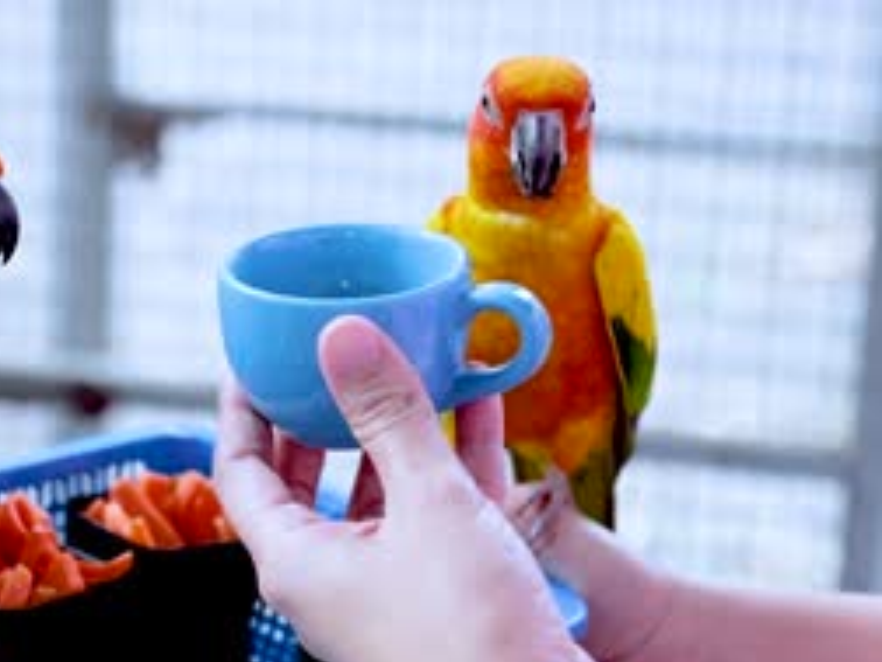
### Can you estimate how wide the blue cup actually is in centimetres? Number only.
6.2

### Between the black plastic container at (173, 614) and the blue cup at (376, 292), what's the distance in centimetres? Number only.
13.2

